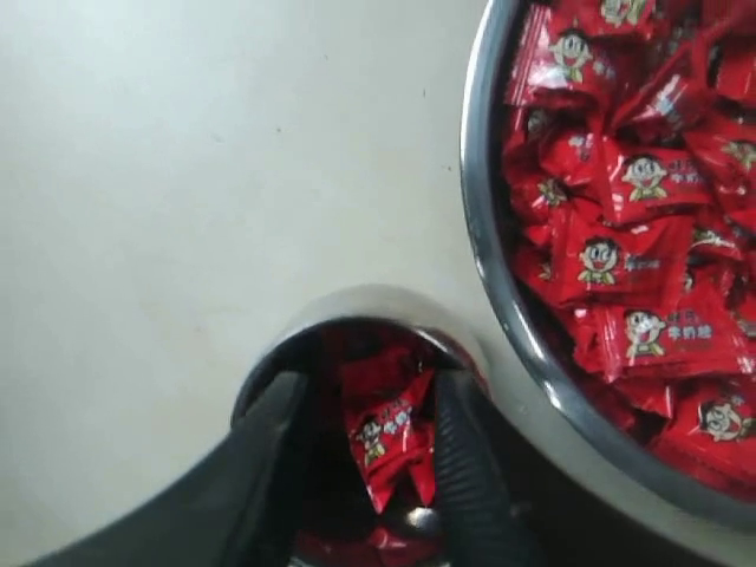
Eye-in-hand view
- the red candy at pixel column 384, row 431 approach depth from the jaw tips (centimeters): 5.2
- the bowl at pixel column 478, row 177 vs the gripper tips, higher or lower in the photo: higher
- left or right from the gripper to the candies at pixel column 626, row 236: right
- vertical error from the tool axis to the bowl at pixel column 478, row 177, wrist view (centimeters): up 3.3
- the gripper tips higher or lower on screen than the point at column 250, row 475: higher
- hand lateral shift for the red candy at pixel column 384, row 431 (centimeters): right 0.4
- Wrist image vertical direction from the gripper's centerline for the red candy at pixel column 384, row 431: down
